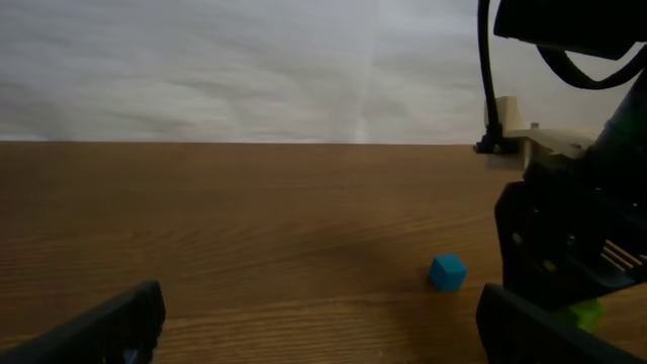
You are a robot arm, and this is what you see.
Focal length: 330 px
Relative to the end effector, the loose blue cube near [448, 272] falls on the right.
The approach depth from the fingertips to the loose blue cube near [448, 272] is about 20 cm.
